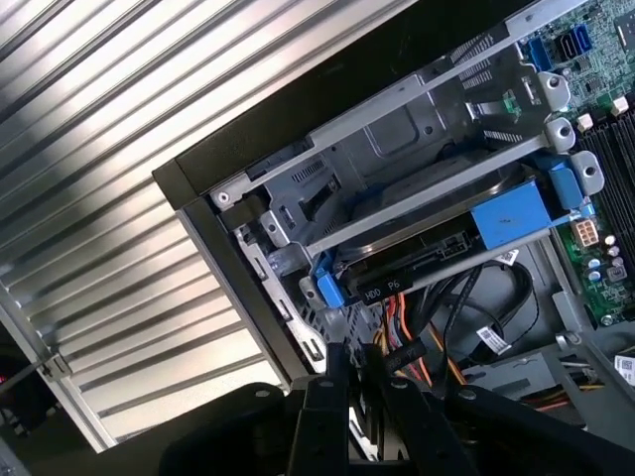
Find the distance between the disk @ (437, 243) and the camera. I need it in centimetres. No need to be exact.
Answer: Estimated at 17 cm.
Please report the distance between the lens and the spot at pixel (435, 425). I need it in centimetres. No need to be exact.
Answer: Depth: 9 cm.
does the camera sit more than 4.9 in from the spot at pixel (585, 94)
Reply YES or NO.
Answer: YES
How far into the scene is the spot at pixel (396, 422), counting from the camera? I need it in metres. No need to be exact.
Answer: It's 0.10 m away.
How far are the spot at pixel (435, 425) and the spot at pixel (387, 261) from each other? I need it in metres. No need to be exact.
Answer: About 0.10 m apart.
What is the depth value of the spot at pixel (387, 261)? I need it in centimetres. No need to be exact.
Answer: 18 cm.
